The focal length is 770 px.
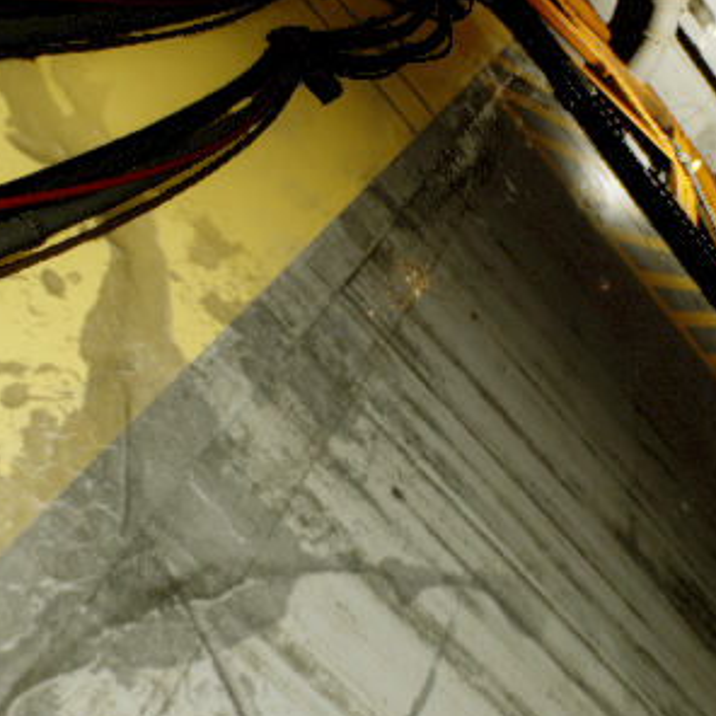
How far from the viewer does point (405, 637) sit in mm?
2276

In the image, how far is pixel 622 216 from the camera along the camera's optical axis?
686cm

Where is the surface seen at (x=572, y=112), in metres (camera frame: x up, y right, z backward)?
(2.32, 2.06, -7.47)

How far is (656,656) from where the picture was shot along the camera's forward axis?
3.27 metres

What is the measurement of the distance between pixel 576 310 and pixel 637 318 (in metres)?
1.08

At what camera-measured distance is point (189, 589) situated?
186 centimetres

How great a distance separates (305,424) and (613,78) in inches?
384

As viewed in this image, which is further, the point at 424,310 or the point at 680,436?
the point at 680,436

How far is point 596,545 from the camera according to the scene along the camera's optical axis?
340 centimetres

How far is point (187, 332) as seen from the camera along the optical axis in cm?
232

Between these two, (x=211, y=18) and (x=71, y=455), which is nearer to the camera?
(x=71, y=455)

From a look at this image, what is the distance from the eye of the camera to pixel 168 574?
6.05ft

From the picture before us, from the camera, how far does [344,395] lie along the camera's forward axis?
2.69 m

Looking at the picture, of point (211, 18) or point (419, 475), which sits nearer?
point (419, 475)

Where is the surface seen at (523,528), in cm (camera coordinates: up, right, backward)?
(-69, 67, -305)

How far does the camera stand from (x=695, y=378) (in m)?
5.90

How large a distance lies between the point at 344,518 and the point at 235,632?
1.89 feet

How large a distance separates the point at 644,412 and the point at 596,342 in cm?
53

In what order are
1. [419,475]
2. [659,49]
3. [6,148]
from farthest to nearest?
[659,49] → [419,475] → [6,148]

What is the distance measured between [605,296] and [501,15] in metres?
3.31

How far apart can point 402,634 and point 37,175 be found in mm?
1646

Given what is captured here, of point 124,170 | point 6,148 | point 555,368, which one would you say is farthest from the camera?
point 555,368

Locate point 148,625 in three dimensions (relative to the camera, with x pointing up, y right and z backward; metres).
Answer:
(-0.61, -0.47, -1.74)
